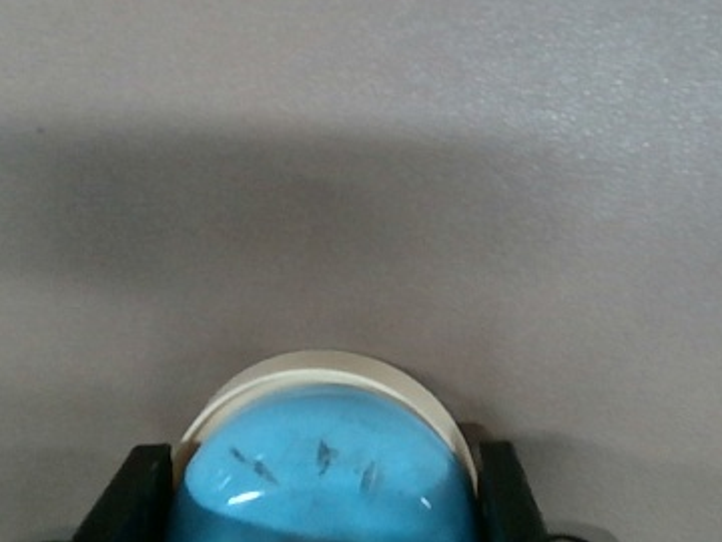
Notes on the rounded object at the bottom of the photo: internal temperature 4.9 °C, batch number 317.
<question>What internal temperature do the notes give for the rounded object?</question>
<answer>4.9 °C</answer>
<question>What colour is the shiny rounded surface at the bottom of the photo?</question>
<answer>Bright blue</answer>
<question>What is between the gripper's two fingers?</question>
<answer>A shiny, rounded object with dark marks on it and a pale rim behind it is between the fingers.</answer>
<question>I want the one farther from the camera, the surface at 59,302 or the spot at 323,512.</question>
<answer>The surface at 59,302.</answer>
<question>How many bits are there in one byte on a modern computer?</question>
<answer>Eight</answer>
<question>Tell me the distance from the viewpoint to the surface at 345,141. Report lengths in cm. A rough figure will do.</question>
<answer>Approximately 15 cm.</answer>
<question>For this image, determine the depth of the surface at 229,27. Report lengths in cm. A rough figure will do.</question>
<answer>Approximately 15 cm.</answer>
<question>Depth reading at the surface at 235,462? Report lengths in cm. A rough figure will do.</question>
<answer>Approximately 14 cm.</answer>
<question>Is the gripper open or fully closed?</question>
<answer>Open, with its fingers apart</answer>
